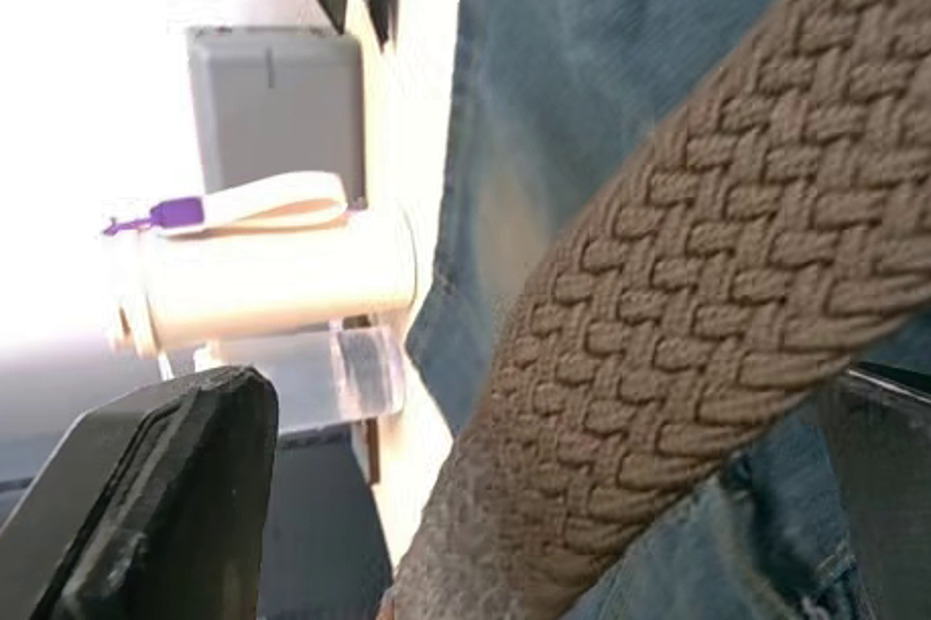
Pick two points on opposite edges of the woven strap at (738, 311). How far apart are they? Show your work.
Real size ≈ 2.5 cm
Edge pixels: (617, 178), (808, 389)
Apparent size = sqrt((808 - 617)^2 + (389 - 178)^2) = 285 px
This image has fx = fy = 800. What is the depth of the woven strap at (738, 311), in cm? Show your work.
Depth = focal length * real size / apparent size = 800 * 2.5 / 285 = 7.0 cm
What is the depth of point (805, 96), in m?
0.063
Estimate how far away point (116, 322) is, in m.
0.479
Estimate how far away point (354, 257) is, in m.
0.502
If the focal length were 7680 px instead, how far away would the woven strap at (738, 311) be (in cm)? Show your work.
Depth = focal length * real size / apparent size = 7680 * 2.5 / 285 = 67.4 cm
